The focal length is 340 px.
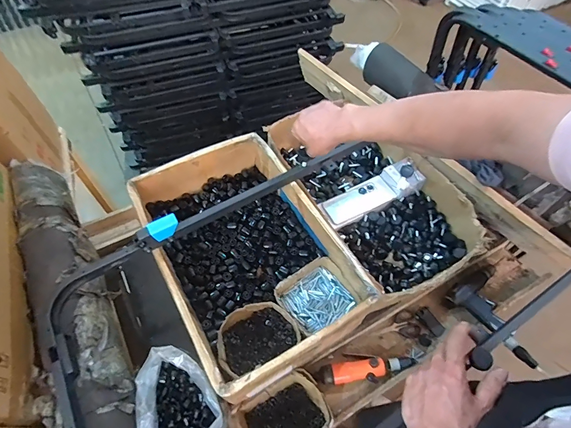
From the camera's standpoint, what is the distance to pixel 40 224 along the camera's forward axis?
27.56 inches

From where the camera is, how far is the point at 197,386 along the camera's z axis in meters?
0.590

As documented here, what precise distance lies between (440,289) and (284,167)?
49.9 centimetres

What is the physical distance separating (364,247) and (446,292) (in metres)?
0.237

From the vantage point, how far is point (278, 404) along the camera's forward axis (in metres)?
0.711

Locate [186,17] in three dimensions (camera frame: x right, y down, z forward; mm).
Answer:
(-362, -719, 1233)

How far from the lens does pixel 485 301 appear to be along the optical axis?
2.681 ft

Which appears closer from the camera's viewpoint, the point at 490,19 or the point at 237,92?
the point at 490,19

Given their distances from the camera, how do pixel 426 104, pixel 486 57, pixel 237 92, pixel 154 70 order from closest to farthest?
pixel 426 104 → pixel 486 57 → pixel 154 70 → pixel 237 92

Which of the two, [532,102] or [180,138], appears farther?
[180,138]

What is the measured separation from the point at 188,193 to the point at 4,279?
1.390 ft

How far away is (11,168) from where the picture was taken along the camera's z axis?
769 millimetres

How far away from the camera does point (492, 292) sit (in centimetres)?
88.1

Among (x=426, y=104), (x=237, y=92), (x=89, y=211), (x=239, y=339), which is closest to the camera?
(x=426, y=104)

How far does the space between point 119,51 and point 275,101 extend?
0.759m

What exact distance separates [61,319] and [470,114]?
0.705m

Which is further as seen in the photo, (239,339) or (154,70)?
(154,70)

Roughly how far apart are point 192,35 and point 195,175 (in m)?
0.730

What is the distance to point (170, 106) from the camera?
154.2 centimetres

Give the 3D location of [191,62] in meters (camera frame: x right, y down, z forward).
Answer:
(-0.388, -0.624, 1.381)

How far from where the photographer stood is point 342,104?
1030mm

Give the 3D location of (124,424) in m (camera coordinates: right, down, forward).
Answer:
(-0.260, 0.339, 0.542)

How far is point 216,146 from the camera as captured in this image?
845 mm
